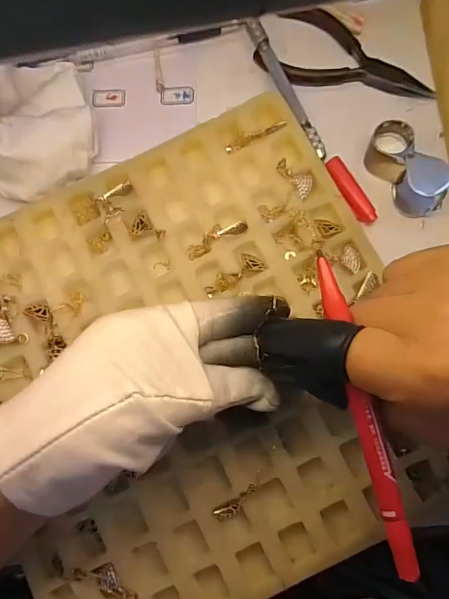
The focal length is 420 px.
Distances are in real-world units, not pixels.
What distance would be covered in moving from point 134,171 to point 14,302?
0.11 metres

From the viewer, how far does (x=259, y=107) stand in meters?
0.28

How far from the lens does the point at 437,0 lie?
11.72 inches

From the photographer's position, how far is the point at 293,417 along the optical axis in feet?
0.76

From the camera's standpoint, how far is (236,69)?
0.30m

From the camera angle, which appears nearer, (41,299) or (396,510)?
(396,510)

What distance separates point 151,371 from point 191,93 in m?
0.22

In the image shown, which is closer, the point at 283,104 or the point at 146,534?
the point at 146,534

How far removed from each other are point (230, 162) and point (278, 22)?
0.356ft

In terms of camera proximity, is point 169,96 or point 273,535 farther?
point 169,96

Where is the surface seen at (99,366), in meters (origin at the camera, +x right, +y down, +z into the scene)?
(-0.050, 0.027, 0.161)

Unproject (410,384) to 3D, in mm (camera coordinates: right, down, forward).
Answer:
(61, 29, 140)

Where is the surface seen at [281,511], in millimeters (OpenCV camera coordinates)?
(30, 116, 217)

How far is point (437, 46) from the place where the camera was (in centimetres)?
29.5

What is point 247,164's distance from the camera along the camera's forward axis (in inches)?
10.76

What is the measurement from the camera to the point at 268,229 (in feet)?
0.85

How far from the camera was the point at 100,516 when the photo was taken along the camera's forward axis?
0.21 meters

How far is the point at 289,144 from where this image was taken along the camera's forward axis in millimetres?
274

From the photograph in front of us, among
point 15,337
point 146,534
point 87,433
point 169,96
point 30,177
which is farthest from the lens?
point 169,96

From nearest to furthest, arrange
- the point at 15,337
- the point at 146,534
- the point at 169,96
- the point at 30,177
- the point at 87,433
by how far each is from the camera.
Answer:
the point at 87,433 < the point at 146,534 < the point at 15,337 < the point at 30,177 < the point at 169,96

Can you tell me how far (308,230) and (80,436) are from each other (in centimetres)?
17.3

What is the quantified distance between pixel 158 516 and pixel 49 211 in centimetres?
19.0

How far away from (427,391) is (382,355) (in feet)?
0.06
